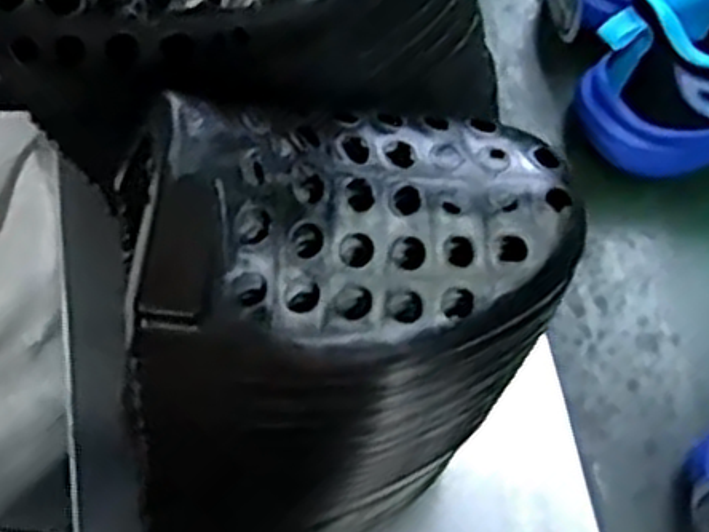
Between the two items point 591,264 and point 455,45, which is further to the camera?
point 591,264

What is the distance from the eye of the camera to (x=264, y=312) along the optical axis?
12.19 inches

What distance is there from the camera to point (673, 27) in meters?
0.53

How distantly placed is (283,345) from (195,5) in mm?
103

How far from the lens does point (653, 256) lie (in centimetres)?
59.8

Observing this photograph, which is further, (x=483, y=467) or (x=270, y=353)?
(x=483, y=467)

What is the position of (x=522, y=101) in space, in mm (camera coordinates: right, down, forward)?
(100, -97, 637)

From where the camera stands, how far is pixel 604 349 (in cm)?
56.1

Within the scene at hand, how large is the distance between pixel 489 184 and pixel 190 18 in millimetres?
104

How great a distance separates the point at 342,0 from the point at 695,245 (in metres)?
0.37

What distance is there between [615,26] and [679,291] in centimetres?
15.0

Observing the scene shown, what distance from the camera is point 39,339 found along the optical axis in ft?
2.06

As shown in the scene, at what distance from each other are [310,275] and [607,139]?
335mm

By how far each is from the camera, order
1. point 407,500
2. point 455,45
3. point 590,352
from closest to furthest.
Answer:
point 455,45 < point 407,500 < point 590,352

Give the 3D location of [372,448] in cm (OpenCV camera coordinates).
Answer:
(0.7, 7.2, 41.5)

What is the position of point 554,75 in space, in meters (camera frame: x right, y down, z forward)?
(0.123, -0.116, 0.660)

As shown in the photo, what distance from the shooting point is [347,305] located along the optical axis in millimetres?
318

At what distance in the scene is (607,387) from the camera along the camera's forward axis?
0.55 meters

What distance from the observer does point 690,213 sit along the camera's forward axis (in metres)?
0.62

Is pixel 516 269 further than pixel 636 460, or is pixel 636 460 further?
pixel 636 460

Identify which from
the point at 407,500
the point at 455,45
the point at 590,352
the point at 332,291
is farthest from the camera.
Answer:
the point at 590,352

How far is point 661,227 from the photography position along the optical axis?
2.015 feet

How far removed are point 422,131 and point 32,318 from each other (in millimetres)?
358
